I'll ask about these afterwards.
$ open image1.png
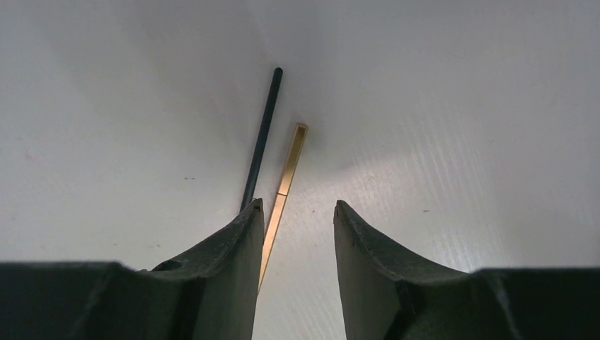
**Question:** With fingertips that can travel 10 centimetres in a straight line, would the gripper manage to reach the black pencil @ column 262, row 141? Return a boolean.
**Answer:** true

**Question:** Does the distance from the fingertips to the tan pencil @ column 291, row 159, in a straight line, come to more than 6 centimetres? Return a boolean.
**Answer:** false

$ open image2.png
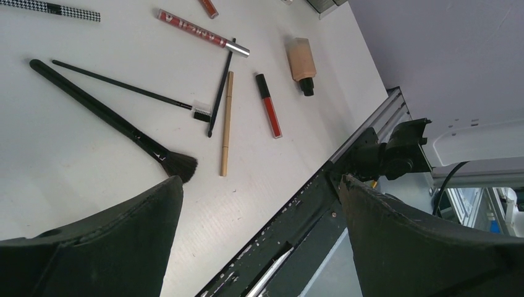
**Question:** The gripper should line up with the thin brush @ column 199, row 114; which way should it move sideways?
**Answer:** left

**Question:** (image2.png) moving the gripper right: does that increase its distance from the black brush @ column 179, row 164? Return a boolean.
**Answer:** true

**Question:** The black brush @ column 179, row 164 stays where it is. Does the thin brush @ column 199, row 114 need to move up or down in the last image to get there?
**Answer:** down

